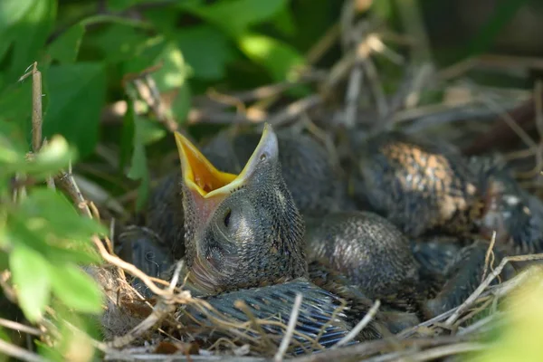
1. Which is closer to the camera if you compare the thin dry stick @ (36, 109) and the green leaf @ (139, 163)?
the thin dry stick
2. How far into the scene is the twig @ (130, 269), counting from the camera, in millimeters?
234 mm
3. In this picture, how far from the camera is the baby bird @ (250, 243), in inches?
10.3 in
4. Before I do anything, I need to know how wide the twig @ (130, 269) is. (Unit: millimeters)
2 mm
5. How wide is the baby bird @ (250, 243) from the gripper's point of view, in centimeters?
3.4 cm
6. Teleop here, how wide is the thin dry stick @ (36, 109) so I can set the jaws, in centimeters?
0.2 cm
